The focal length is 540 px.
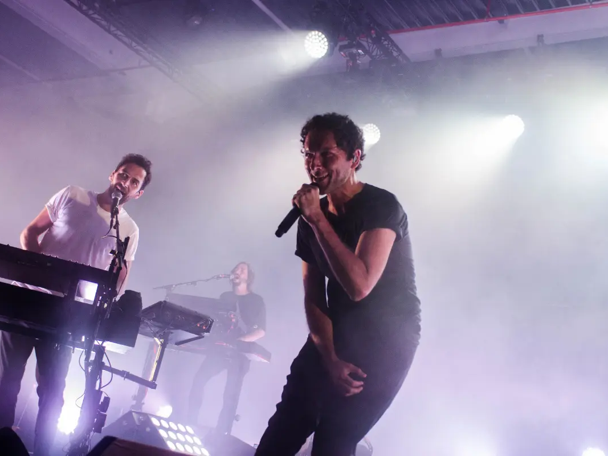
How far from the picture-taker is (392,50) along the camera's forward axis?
7457mm

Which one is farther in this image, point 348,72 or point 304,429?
point 348,72

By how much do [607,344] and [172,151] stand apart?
8.22 m

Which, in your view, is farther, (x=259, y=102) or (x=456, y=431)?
(x=259, y=102)

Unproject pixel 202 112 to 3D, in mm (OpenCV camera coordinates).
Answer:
(-1927, -2179, 10194)

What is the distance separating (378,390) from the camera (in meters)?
1.76

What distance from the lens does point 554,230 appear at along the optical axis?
785cm

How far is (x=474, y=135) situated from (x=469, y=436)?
15.1 feet

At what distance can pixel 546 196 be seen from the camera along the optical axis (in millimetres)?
7962

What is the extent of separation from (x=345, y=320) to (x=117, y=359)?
315 inches

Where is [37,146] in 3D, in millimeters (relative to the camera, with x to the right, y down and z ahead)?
(-5041, -1549, 10197)

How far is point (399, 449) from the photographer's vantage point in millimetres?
8310

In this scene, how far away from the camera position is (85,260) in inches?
140

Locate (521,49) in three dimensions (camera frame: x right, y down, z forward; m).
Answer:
(2.84, -2.33, 7.10)

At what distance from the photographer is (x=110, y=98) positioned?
10677 mm

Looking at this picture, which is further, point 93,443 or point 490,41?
point 490,41

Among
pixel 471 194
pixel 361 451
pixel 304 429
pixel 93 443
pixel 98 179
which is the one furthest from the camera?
pixel 98 179

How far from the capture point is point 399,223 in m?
1.88

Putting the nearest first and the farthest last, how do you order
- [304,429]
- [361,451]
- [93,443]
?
[304,429] → [93,443] → [361,451]

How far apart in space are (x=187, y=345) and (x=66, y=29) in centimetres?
583

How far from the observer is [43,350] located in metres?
3.12

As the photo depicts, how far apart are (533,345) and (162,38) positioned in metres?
7.38

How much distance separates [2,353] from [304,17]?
656 centimetres
